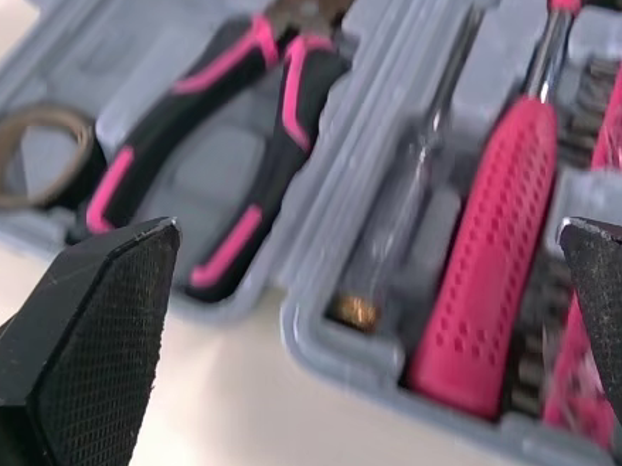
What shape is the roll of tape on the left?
Round, like a ring
Which object has the greater depth, point [554, 289] or point [227, 152]? Return JSON.
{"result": "point [227, 152]"}
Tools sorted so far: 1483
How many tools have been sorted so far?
1483 tools have been sorted so far.
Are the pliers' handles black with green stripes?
No, the stripes on the black handles are pink.
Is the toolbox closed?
No, the toolbox is open.
